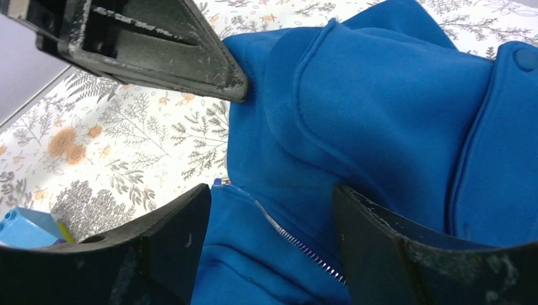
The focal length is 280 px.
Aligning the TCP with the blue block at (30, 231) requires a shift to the left.
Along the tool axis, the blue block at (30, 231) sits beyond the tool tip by 40 mm.
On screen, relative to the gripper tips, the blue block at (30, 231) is lower.
